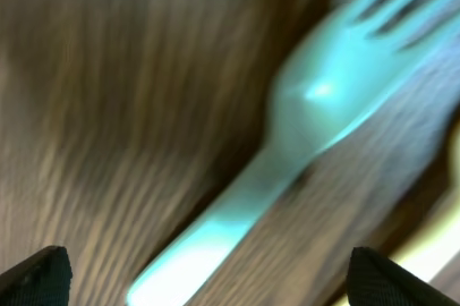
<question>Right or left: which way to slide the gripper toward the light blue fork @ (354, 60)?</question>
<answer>right</answer>
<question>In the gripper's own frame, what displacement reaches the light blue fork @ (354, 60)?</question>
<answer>right: 3.5 cm; up: 5.1 cm; forward: 1.2 cm</answer>
